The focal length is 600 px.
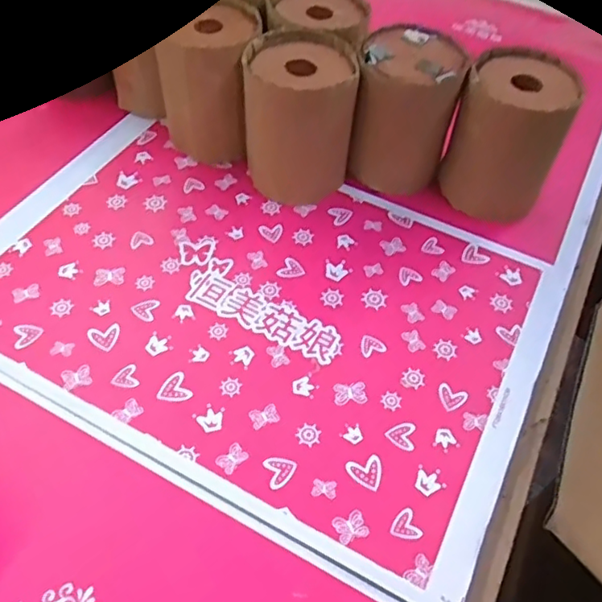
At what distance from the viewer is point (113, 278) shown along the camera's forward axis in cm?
44.5

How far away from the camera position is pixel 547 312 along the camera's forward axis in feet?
1.446

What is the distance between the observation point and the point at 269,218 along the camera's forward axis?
0.487m

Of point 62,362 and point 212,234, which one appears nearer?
point 62,362

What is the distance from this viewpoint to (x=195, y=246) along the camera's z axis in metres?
0.467

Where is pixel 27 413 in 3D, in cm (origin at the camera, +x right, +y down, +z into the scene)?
(-17.2, 7.1, 37.8)

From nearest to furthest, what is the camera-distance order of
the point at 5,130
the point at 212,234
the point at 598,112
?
the point at 212,234 → the point at 5,130 → the point at 598,112

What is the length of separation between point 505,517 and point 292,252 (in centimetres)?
23.8

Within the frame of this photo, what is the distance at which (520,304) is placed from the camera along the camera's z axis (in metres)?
0.444

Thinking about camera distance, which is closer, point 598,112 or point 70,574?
point 70,574

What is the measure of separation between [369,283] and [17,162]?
0.317 m

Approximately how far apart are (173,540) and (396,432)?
0.488 ft

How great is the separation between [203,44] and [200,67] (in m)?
0.016

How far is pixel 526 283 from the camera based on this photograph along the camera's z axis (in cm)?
45.9

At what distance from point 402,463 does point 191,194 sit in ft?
0.913

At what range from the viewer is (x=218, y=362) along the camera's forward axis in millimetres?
406

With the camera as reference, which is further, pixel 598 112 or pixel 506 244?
pixel 598 112

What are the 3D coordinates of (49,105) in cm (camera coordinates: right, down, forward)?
(-23.6, -18.3, 56.1)

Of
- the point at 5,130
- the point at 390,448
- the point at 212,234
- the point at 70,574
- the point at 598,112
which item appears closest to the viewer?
the point at 70,574

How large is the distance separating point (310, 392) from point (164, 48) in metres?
0.287

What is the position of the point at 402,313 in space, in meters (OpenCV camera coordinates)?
(0.075, 0.009, 0.439)

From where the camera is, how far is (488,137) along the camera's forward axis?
1.469 feet

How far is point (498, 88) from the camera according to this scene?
477 millimetres
